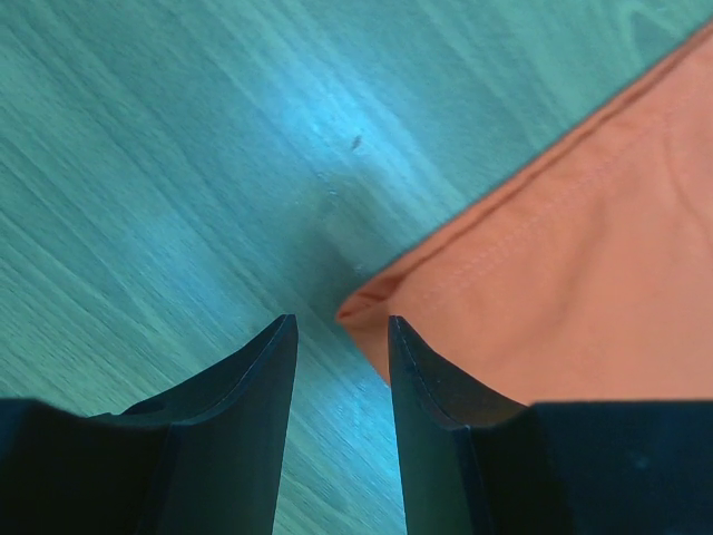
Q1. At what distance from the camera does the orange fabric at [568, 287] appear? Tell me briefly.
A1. Seen from the camera, the orange fabric at [568, 287] lies at a depth of 172 millimeters.

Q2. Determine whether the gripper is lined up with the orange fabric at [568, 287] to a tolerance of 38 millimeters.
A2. nope

